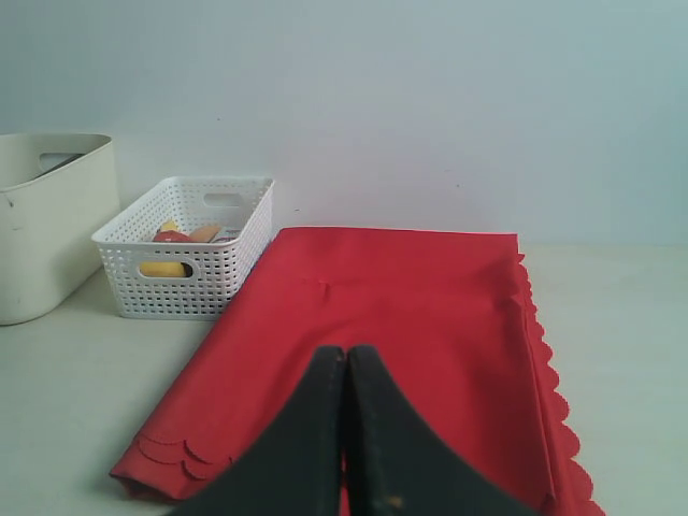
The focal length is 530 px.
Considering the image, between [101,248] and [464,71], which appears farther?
[464,71]

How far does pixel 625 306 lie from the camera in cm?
56.8

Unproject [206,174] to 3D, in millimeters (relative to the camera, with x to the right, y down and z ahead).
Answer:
(-178, -84, 703)

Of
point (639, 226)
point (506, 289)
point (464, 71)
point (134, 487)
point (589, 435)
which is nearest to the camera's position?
point (134, 487)

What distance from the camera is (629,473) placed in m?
0.369

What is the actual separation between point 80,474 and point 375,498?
372mm

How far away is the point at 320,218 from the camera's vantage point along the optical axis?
28.37 inches

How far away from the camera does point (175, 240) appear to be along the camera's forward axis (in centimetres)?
57.1

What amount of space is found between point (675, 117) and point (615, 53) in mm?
112

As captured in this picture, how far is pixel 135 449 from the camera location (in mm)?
359

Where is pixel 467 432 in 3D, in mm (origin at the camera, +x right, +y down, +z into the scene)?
(91, 142, 388)

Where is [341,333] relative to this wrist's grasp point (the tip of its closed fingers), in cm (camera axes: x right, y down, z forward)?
(0.0, 5.9, 38.3)

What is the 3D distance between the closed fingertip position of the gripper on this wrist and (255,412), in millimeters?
311

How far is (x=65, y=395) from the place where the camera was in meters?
0.442

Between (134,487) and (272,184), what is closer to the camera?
(134,487)

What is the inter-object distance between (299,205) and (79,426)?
387 mm

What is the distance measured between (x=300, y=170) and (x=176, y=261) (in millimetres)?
236

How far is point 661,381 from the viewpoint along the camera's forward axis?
0.459 meters

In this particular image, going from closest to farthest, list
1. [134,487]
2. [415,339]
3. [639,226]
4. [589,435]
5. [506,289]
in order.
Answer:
[134,487] < [589,435] < [415,339] < [506,289] < [639,226]

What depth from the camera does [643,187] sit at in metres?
0.675

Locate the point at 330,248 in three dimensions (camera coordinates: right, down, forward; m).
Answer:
(-0.013, 0.013, 0.647)

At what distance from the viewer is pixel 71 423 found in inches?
16.11

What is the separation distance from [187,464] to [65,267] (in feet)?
1.026

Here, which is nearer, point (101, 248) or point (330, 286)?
point (101, 248)

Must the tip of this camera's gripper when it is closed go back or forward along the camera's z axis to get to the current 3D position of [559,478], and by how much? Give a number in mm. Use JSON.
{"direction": "forward", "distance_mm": 216}

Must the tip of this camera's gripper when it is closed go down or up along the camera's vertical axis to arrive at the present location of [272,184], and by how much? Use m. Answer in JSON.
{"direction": "up", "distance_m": 0.100}
